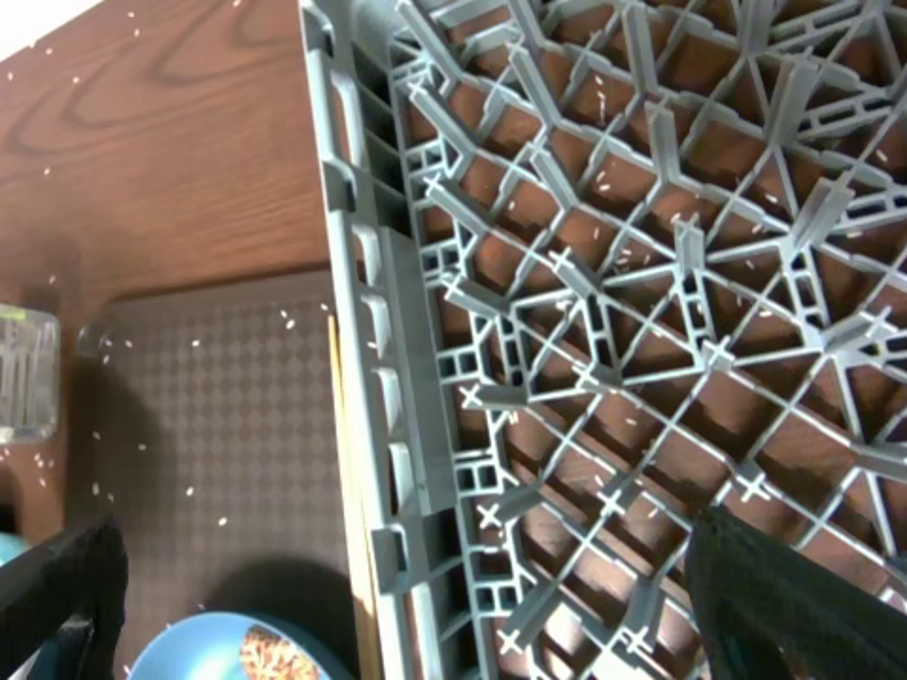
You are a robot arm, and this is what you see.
Operator: Where do I need to move, side to side and up and down, to be pointing at the light-blue cup located at (210,641) (inches)? Use a full sentence.
Robot: The in-plane displacement between the gripper axis and the light-blue cup located at (210,641) amounts to 5 inches left and 11 inches down.
Operator: Going 20 inches along the direction the fingers point: short of the light-blue cup located at (210,641) still? (yes/no)
Robot: no
